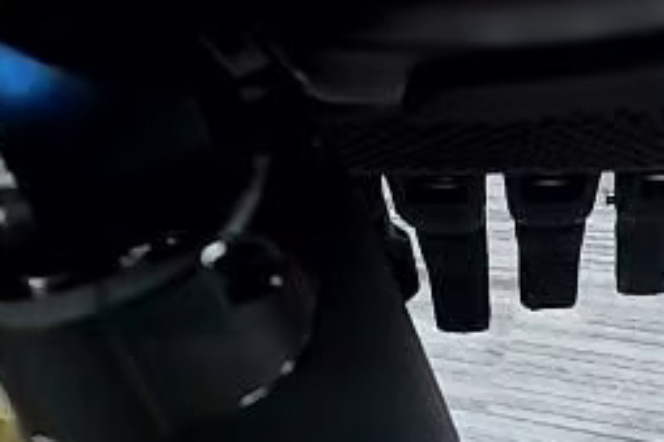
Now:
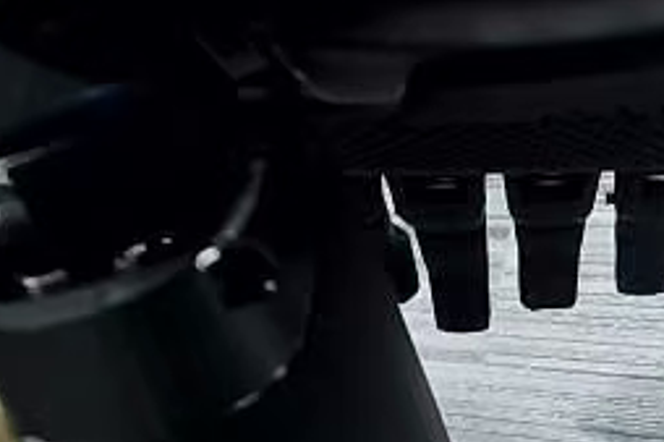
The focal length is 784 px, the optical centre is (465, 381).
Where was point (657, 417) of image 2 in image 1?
out of view
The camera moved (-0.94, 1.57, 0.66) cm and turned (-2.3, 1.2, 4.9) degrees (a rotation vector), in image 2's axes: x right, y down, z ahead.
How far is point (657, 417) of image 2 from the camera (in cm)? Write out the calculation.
Same point in image 1: out of view, so can't triangulate
Depth: about 61.9 cm
